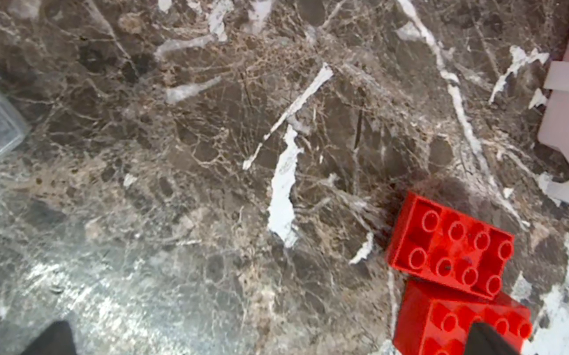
> How far does the spot at pixel <248, 314> lie from the point of view of this shot (millimetres)? Leave out the unit.
217
> Depth estimate for the spot at pixel <389, 231>, please. I need it in millimetres. Leave out the unit.
235
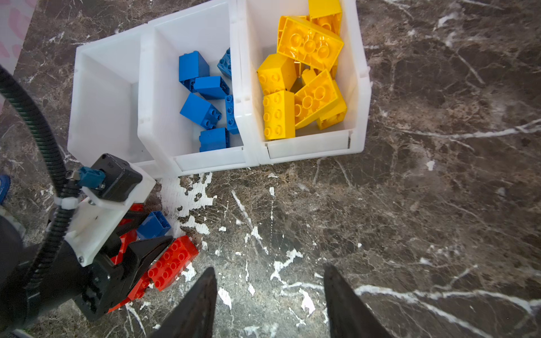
> How far does the spot at pixel <118, 192> lie from the point of view of this shot (millimetres)? Leave out the unit.
173
> Depth estimate for the spot at pixel <157, 313>, please. I need it in millimetres. Leave out the unit.
271
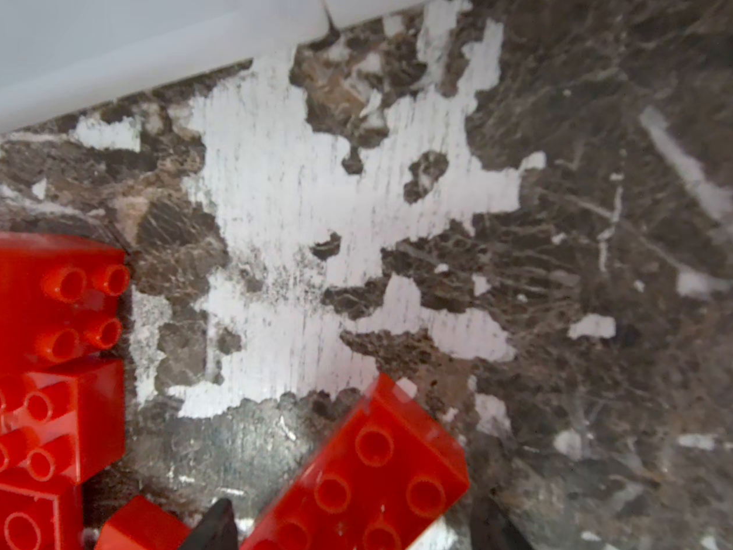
> How far does the spot at pixel <270, 514> lie from the point of view of this shot (millimetres)? Leave out the unit.
103
> Depth estimate for the spot at pixel <508, 308>, please. I need it in millimetres. Leave out the unit.
110
